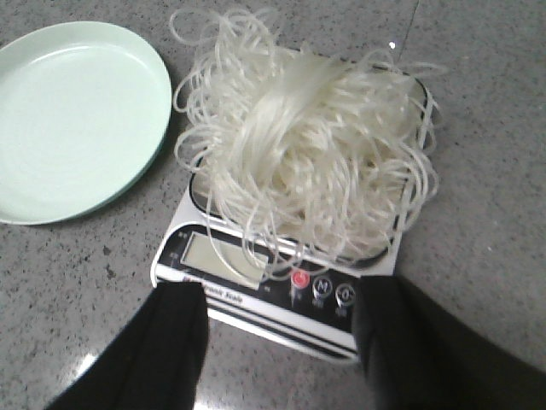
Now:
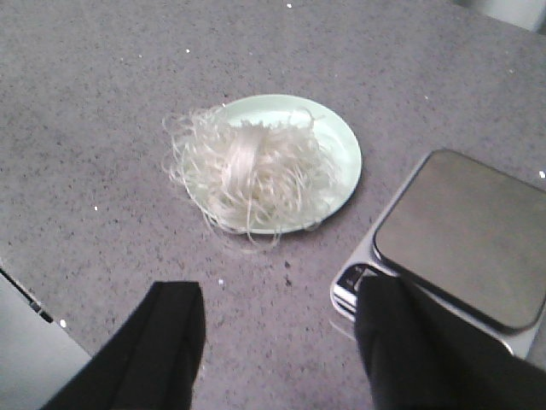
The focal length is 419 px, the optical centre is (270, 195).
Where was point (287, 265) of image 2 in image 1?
[106, 250]
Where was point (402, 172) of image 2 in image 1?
hidden
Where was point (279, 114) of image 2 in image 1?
[66, 53]
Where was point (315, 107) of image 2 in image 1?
[105, 32]
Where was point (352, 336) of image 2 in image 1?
hidden
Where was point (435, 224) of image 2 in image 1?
hidden
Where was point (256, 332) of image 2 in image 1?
[78, 350]
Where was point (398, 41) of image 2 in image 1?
out of view
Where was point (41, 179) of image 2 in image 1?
out of view
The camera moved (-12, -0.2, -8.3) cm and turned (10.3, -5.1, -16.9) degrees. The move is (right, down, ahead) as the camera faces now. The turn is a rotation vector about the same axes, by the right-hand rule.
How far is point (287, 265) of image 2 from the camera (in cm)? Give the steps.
Match in image 1: (106, 250)
Lens distortion: small
Without the rotation = (106, 250) rotated by (-10.3, 5.1, 16.9) degrees = (123, 280)
Shift in x = 123 − 287 = -164 px
Pixels from centre = 123 − 270 = -147 px
Depth = (focal length × move right − pixels from centre × move ahead) / shift = (419 × (-12) − (-147) × (-8.3)) / (-164) = (-5028 − 1220.1) / (-164) = -6248.1 / (-164) = 38.1 cm
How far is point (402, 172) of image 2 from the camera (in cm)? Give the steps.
Match in image 1: hidden, so can't triangulate
Depth by eye ≈ 43.8 cm
